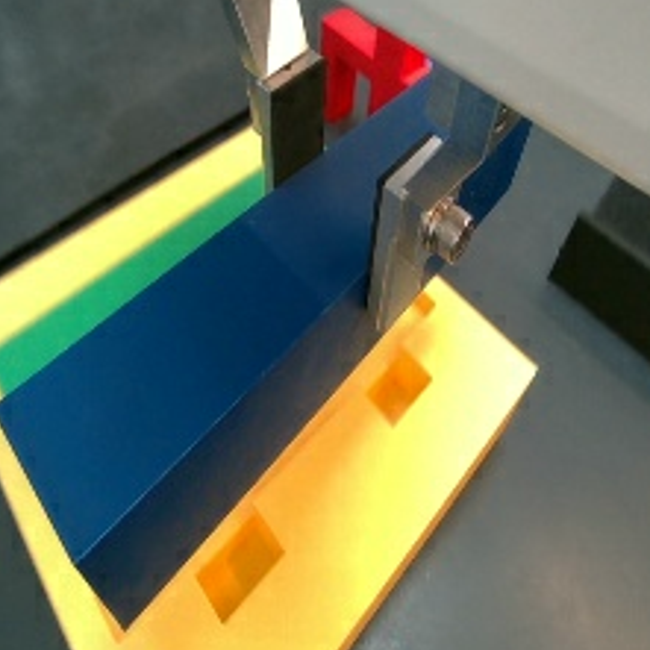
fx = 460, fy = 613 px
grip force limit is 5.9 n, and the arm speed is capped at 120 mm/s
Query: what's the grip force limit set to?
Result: 5.9 n
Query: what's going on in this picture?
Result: a metal gripper is holding a long blue block over a yellow board with holes in it, with a red piece in the background.
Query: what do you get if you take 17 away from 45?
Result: 45 minus 17 is 28.
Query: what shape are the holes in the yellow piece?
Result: they're rectangular, roughly square cutouts.
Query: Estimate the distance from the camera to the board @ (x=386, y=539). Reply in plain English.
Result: The depth is 20.0 cm.
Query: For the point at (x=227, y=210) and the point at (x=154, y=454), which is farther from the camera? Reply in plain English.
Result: It's the point at (x=227, y=210).
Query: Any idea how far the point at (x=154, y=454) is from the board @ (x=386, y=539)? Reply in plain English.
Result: Straight line: 13.4 cm.
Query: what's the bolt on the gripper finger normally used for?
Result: fastening parts together
